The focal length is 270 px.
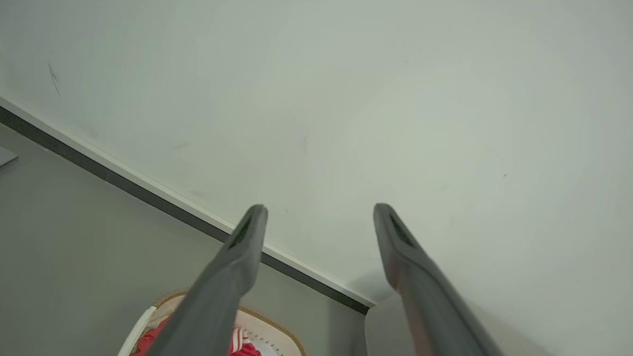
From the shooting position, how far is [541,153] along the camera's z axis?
1.892 ft

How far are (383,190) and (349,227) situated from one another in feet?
0.450

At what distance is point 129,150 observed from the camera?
58.5 centimetres

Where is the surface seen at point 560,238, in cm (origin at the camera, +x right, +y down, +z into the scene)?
(67.3, 16.7, 70.4)

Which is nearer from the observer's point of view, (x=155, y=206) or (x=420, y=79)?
(x=420, y=79)

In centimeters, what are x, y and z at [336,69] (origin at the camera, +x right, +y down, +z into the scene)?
(3.7, -20.1, 49.8)

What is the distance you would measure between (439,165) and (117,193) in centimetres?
75.2

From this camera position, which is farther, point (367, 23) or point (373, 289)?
point (373, 289)

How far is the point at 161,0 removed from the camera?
44.4cm

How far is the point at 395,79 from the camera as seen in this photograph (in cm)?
50.6

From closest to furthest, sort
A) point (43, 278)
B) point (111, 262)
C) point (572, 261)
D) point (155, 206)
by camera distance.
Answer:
1. point (43, 278)
2. point (111, 262)
3. point (155, 206)
4. point (572, 261)

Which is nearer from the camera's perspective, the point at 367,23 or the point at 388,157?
the point at 367,23

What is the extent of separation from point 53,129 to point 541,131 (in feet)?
3.419

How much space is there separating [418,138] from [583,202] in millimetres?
487

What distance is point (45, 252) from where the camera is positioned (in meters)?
0.445

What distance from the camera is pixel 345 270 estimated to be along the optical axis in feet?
2.557

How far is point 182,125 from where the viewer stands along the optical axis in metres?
0.555

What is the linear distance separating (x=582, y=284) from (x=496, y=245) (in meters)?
0.397

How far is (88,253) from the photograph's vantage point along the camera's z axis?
0.491 meters

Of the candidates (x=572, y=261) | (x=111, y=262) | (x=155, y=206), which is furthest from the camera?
(x=572, y=261)

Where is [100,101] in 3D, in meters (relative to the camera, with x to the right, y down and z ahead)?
(-0.440, -0.157, 0.529)

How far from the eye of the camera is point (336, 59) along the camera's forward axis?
490 mm

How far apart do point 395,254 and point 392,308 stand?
673 mm
